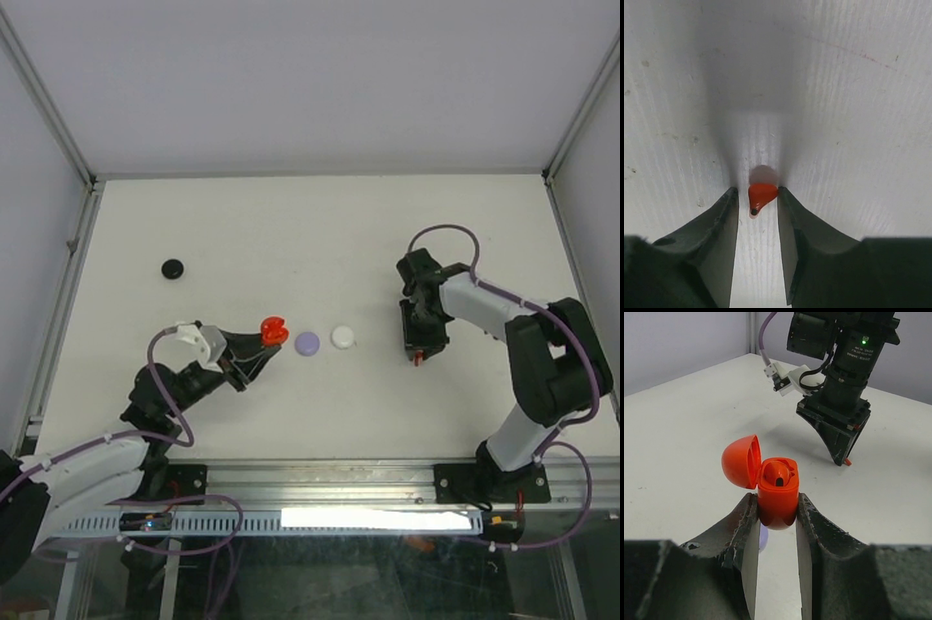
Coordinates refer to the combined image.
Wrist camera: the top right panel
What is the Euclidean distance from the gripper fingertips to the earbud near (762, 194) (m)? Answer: 0.005 meters, roughly.
